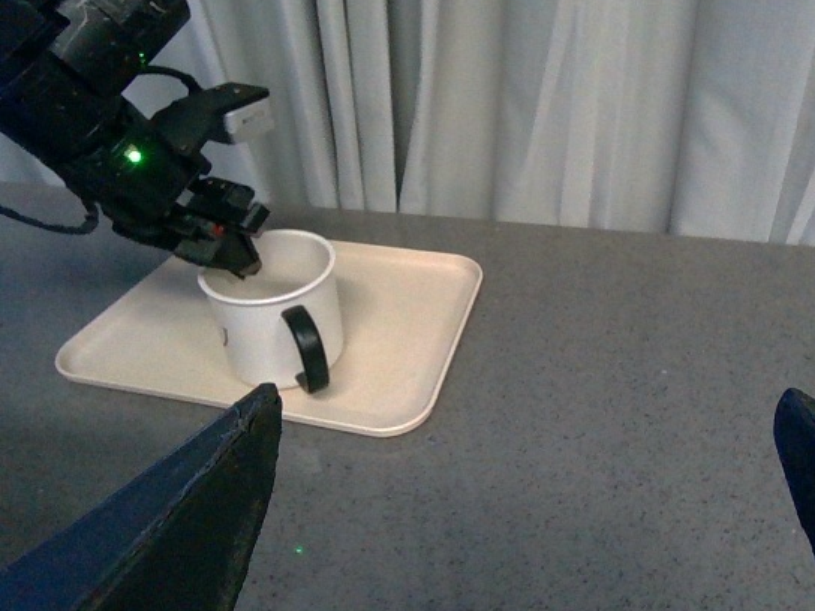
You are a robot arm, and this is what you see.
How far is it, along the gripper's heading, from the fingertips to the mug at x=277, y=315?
Around 249 mm forward.
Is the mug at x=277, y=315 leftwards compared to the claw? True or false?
true
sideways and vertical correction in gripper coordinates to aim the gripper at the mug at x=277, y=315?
It's 142 mm left and 152 mm down.
